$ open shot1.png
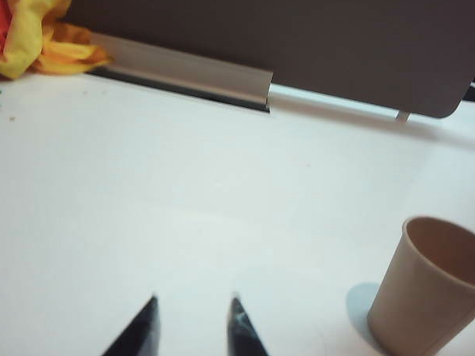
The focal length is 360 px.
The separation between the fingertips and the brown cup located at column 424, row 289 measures 201 mm.
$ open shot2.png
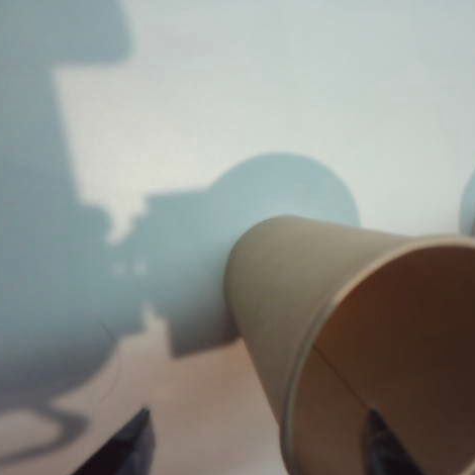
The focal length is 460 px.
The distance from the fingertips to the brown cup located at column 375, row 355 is 86 mm.
